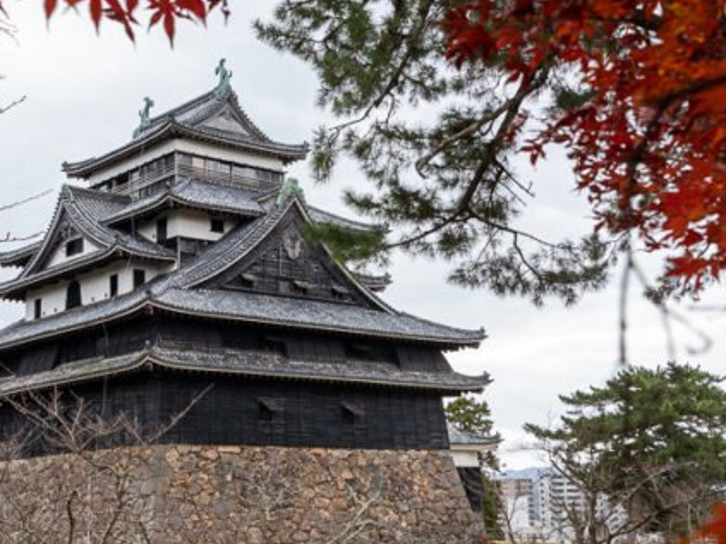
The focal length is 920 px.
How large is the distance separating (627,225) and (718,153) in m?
2.06

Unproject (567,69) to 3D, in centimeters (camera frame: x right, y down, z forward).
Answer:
(109, -110, 523)

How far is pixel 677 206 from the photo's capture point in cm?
325

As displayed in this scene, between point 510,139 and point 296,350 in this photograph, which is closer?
point 510,139

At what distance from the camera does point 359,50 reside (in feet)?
18.5

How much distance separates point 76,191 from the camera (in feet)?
75.6

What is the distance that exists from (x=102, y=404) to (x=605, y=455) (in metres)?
9.23

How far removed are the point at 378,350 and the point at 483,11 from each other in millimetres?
17448

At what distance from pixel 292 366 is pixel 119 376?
3.46 metres

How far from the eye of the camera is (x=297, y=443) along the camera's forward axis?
724 inches

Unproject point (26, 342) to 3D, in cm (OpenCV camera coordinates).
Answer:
(-745, 155, 1957)

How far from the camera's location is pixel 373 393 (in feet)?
65.5

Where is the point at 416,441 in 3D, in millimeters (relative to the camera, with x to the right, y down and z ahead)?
(1095, 3723, 20338)

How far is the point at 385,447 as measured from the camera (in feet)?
64.7

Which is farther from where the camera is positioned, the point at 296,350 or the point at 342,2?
the point at 296,350

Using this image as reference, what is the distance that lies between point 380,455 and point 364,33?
14.9m

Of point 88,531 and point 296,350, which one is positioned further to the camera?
point 296,350

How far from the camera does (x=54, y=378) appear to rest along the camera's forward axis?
17.6m

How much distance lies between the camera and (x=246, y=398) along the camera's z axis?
17978mm

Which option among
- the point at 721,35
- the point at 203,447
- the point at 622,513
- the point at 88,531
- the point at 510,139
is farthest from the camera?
the point at 203,447

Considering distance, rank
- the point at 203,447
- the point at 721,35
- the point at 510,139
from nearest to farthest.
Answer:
the point at 721,35 < the point at 510,139 < the point at 203,447

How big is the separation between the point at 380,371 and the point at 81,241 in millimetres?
7677

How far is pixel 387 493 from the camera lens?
759 inches
